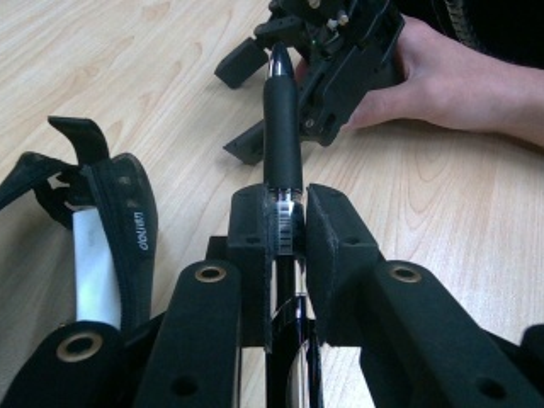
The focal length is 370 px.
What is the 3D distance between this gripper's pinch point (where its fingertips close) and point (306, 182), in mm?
148

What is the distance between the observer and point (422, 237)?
0.801 feet

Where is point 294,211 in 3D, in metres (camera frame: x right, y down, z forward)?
(0.006, 0.002, 0.103)

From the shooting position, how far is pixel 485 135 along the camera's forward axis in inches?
11.94

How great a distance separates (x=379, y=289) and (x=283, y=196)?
0.142ft

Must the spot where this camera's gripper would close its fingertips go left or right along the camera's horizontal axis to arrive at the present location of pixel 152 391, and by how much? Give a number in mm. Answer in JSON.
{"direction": "left", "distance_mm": 19}

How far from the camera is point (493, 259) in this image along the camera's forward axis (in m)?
0.241

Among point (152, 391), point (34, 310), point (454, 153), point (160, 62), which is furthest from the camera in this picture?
point (160, 62)

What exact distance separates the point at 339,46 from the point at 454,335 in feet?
0.635

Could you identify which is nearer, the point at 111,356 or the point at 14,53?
the point at 111,356

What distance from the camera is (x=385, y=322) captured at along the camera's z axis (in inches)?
2.61

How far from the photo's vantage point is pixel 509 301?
226 mm

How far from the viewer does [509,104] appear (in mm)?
244

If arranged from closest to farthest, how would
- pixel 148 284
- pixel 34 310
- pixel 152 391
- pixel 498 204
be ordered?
pixel 152 391 < pixel 148 284 < pixel 34 310 < pixel 498 204

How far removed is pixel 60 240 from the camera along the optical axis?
0.715 ft

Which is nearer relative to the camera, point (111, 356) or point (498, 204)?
point (111, 356)

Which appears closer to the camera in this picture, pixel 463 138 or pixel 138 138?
pixel 138 138

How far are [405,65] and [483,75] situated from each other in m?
0.048

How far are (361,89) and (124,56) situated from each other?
21.5 centimetres

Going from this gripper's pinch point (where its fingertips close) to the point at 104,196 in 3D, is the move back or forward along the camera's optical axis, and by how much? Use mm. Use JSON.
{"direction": "forward", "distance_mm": 43}

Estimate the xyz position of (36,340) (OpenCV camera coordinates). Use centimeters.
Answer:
(-12.4, 7.2, 18.6)

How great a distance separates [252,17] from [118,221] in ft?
0.959

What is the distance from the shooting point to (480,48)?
294mm

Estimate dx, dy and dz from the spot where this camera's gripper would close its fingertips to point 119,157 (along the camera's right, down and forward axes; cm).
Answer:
(-8.1, -3.1, 7.0)

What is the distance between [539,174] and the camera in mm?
285

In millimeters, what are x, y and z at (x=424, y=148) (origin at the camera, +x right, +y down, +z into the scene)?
(116, -42, 288)

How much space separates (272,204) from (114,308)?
123 millimetres
